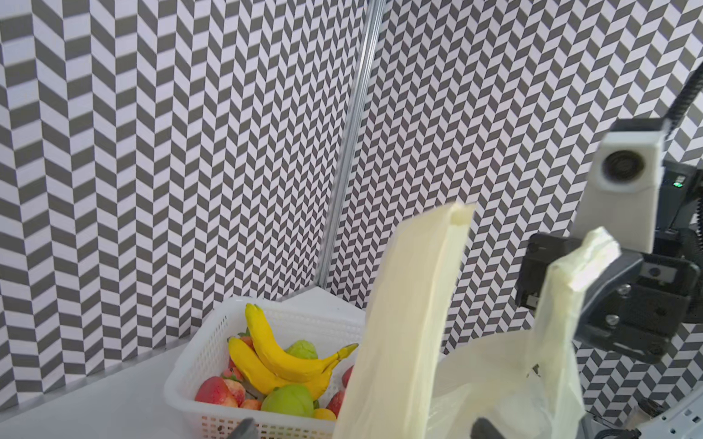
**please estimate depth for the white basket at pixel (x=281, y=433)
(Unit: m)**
It's about 0.369 m away.

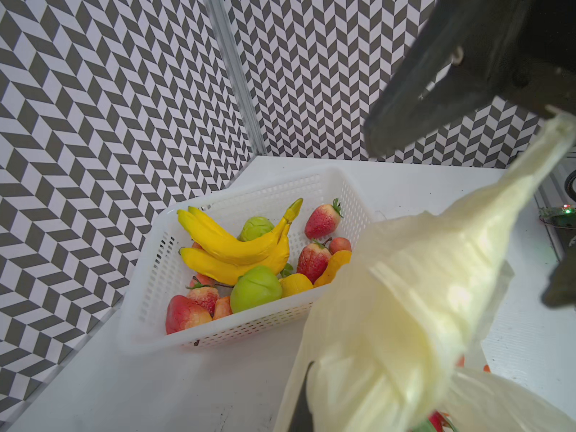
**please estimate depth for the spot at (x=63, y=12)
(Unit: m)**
It's about 0.414 m away.

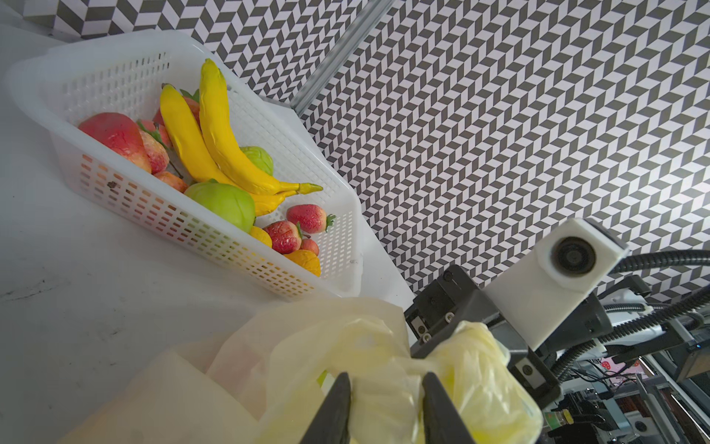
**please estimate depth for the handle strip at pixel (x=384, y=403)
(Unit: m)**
It's about 0.077 m away.

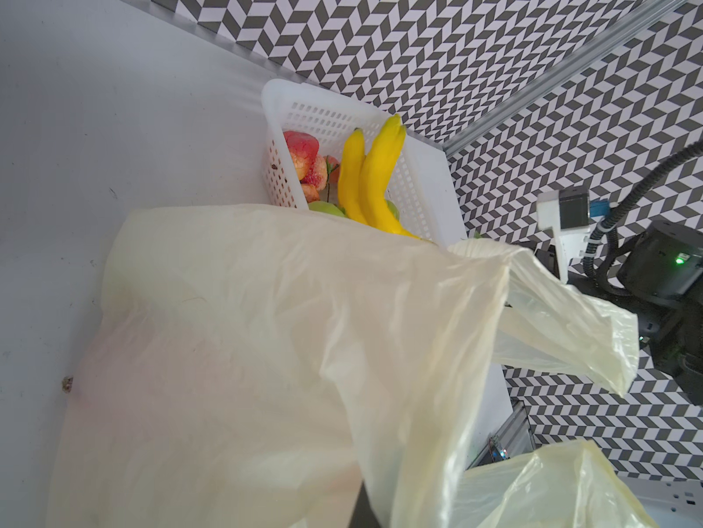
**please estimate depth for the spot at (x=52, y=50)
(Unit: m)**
It's about 0.336 m away.

